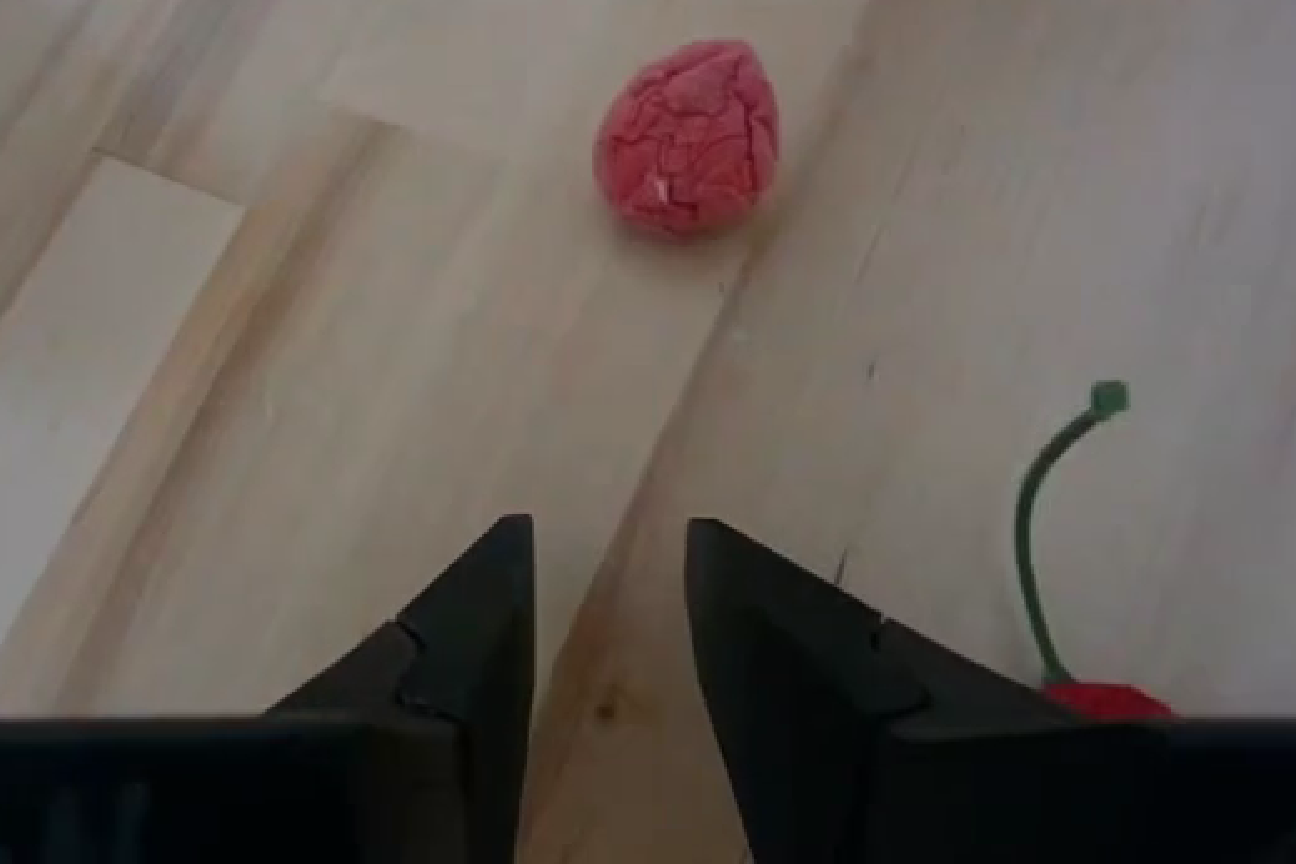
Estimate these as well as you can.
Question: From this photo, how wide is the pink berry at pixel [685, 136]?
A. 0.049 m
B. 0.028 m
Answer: B. 0.028 m

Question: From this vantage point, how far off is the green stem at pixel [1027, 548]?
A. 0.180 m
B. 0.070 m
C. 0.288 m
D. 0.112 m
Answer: D. 0.112 m

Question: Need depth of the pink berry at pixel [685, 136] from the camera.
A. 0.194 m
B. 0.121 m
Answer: B. 0.121 m

